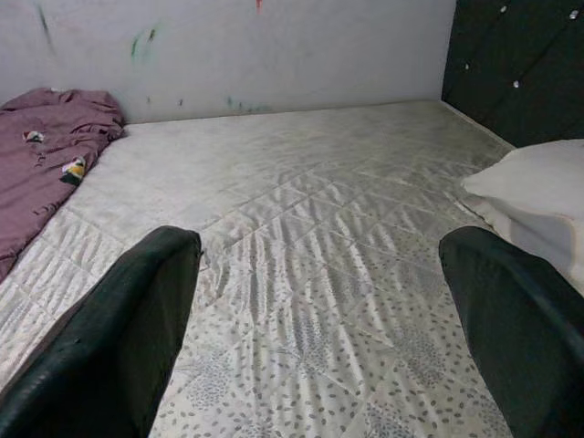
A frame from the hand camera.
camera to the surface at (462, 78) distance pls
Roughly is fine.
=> 130 cm
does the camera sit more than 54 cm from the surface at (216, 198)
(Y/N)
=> Y
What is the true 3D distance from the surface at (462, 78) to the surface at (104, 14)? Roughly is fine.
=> 124 cm
